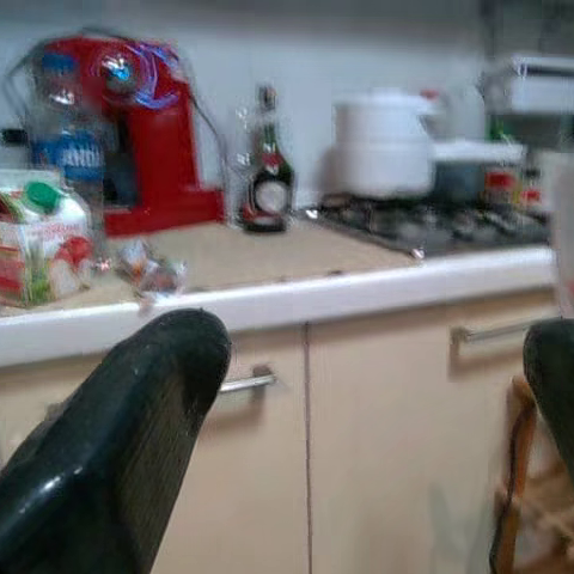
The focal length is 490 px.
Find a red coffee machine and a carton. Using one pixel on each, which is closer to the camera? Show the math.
Red coffee machine: at (133, 78), depth ≈ 63.8 cm
Carton: at (29, 244), depth ≈ 38.1 cm
Depths: 38.1 < 63.8
Closer: carton
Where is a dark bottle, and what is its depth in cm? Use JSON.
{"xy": [266, 209], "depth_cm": 85.3}
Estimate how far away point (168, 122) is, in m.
0.688
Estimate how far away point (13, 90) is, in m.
0.667
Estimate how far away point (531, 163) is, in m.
0.969
